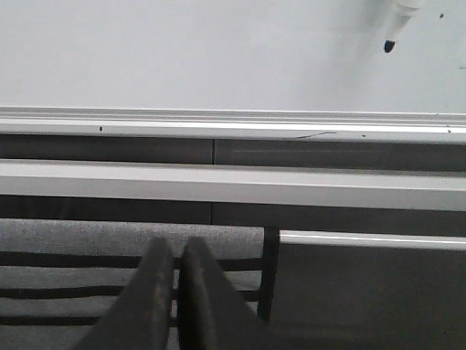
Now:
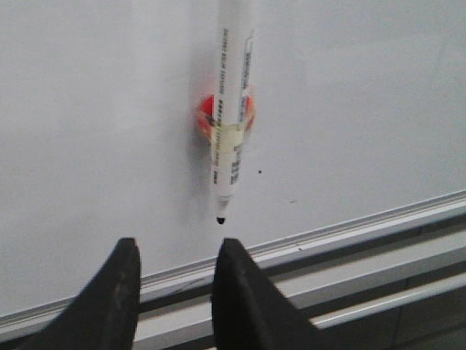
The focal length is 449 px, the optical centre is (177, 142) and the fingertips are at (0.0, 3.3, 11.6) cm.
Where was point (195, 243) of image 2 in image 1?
[342, 87]
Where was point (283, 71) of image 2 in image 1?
out of view
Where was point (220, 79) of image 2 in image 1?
out of view
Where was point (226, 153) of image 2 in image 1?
out of view
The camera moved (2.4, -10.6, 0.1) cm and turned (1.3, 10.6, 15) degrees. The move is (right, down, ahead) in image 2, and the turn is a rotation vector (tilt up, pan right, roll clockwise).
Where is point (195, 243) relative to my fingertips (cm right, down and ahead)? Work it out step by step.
Match in image 1: (342, 87)
Lens distortion: small
Without the rotation = (342, 87) rotated by (-1.3, -10.6, -15) degrees = (236, 71)
Disparity in y = 71 - 243 = -172 px
Pixels from centre = 71 - 142 = -71 px
Depth = (focal length · move down - pixels from centre · move ahead) / disparity = (449 · (-10.6) - (-71) · 0.1) / (-172) = (-4759.4 - (-7.1)) / (-172) = -4752.3 / (-172) = 27.6 cm
Right of the camera = (x - centre x) · depth / focal length = (195 - 177) · 27.6 / 449 = 1.1 cm
Down from the camera = (y - centre y) · depth / focal length = (243 - 142) · 27.6 / 449 = 6.2 cm
Offset = (right, down, depth) - fingertips = (1.1, 6.2, 27.6) - (0.0, 3.3, 11.6) = (1.1, 2.9, 16.0) cm
Between the fingers? no
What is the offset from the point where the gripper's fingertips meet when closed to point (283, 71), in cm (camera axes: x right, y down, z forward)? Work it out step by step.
Match in image 1: out of view, so can't triangulate
Depth by eye ≈ 22.7 cm
Right of the camera = (x - centre x) · depth / focal length = (283 - 177) · 22.7 / 449 = 5.4 cm
Down from the camera = (y - centre y) · depth / focal length = (71 - 142) · 22.7 / 449 = -3.6 cm
Offset = (right, down, depth) - fingertips = (5.4, -3.6, 22.7) - (0.0, 3.3, 11.6) = (5.4, -6.9, 11.1) cm
Between the fingers? no
